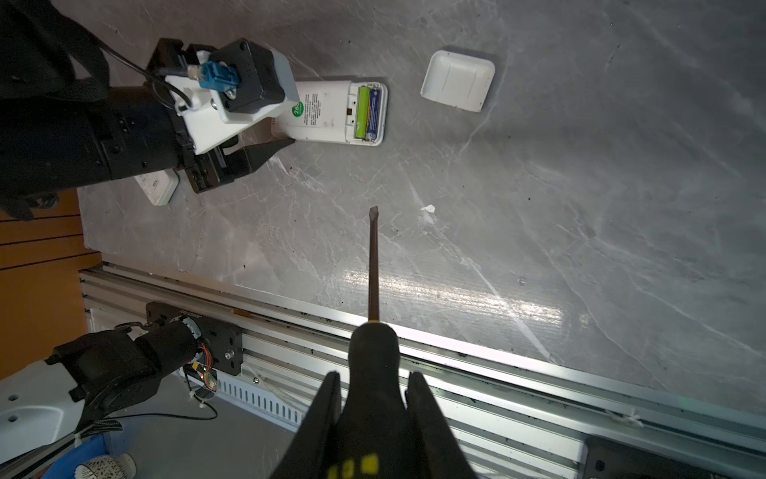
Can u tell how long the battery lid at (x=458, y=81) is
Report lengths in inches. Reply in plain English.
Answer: Tip to tip, the battery lid at (x=458, y=81) measures about 2.2 inches.
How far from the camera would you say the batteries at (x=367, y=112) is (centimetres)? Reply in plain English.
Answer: In this image, the depth of the batteries at (x=367, y=112) is roughly 25.6 centimetres.
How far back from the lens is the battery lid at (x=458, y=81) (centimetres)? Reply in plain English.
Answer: From the viewpoint of this photo, the battery lid at (x=458, y=81) is 23.1 centimetres away.
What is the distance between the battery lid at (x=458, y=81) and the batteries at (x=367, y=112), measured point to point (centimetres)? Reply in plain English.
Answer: The straight-line distance between the battery lid at (x=458, y=81) and the batteries at (x=367, y=112) is 8.5 centimetres.
